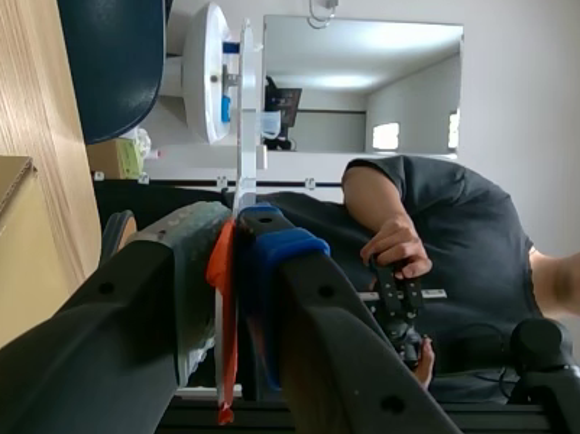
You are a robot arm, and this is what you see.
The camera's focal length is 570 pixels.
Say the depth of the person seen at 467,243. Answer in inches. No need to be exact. 42
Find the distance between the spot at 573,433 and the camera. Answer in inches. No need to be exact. 32
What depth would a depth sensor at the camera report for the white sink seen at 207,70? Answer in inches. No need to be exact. 88
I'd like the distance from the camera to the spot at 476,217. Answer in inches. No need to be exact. 43
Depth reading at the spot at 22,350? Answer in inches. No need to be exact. 3
